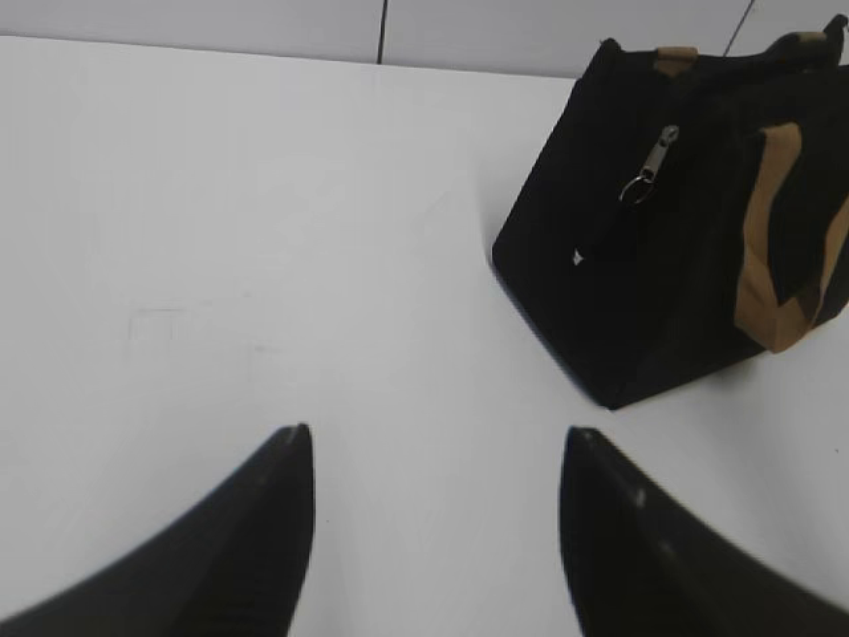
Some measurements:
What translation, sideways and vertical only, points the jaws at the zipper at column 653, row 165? Slide 11.3 cm right and 1.9 cm up.
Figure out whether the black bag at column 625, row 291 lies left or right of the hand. Looks like right.
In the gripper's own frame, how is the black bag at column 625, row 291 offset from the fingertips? Move 11.3 cm right, 5.8 cm down and 26.3 cm forward.
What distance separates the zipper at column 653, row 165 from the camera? Approximately 33.9 cm.
